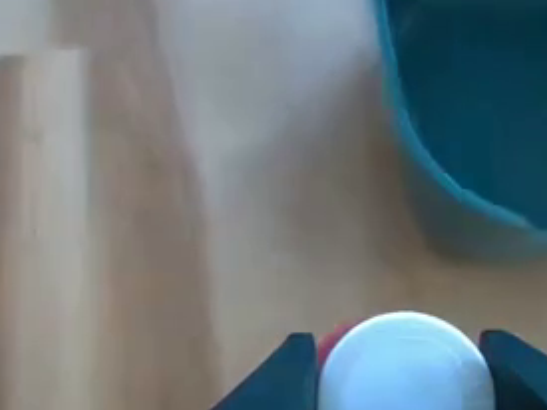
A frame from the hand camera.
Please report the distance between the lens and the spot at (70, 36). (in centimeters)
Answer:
approx. 27.9cm
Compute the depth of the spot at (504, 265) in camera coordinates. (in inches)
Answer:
approx. 8.7in
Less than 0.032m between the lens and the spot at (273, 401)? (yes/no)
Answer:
no
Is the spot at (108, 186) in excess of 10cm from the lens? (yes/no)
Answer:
yes
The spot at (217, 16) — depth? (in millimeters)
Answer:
approx. 275mm
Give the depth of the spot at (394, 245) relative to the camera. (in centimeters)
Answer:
approx. 22.9cm
